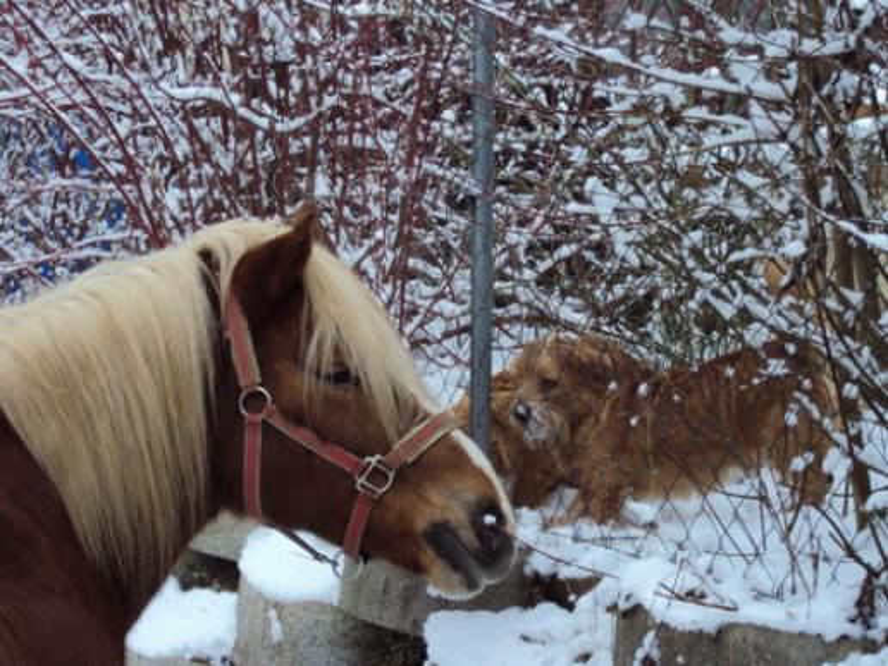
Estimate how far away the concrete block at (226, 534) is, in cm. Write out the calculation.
Edge pixels: (233, 515), (212, 556)
Real span ~ 19.3 cm
Span in pixels = sqrt((233 - 212)**2 + (556 - 515)**2) = 46 px
Focal length ~ 1370 px
Distance from the camera = focal length * real span / span in pixels = 1370 * 19.3 / 46 = 574.8 cm
